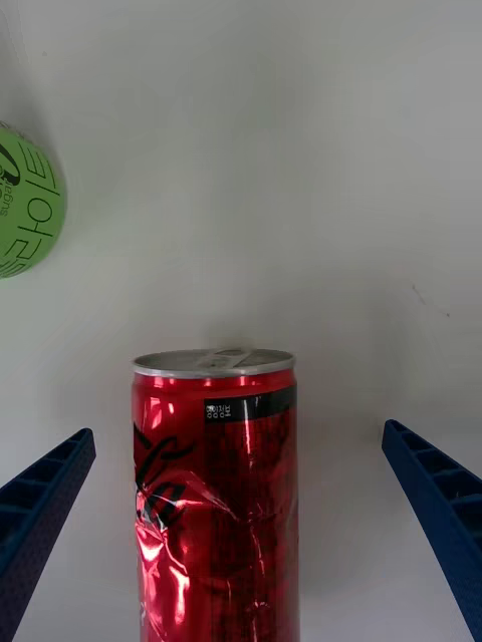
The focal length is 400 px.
Not the pixel distance, the real one: how far is the spot at (x=241, y=176) from the can at (x=216, y=492)?
0.112 metres
What distance is the spot at (x=165, y=617) from the camera at?
0.109 metres
If I'm looking through this camera, how far away is the spot at (x=58, y=344)?
0.169 metres
what depth is the spot at (x=212, y=579) at
0.105 metres
Give me the range from the camera to the can at (x=216, y=492).
0.104 metres
Give me the direct distance from the spot at (x=58, y=344) to the spot at (x=341, y=287).
0.120 metres
Does the gap between the lens and the spot at (x=30, y=293) exceed 0.07 metres?
yes
